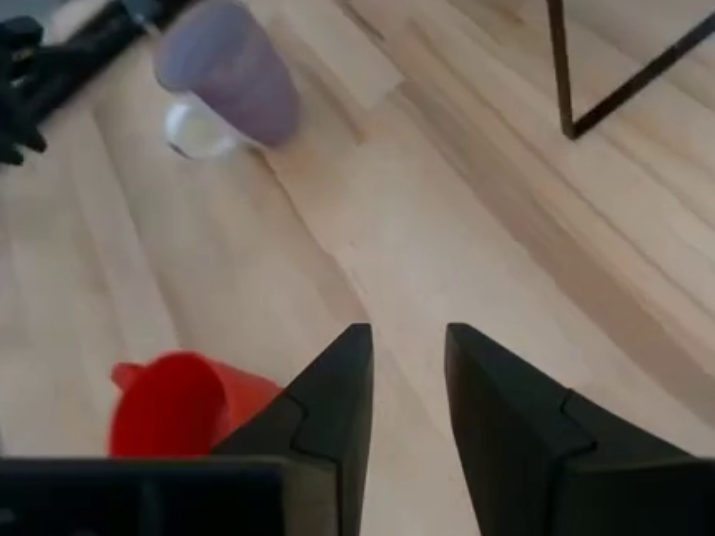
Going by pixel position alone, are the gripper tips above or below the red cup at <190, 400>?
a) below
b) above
b)
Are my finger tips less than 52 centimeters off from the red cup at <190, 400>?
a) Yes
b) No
a)
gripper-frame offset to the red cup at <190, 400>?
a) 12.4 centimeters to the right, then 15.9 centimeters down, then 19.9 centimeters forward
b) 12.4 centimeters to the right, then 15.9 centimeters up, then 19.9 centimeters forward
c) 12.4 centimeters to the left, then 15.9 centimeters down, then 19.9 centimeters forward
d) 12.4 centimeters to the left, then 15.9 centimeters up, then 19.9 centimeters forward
c)
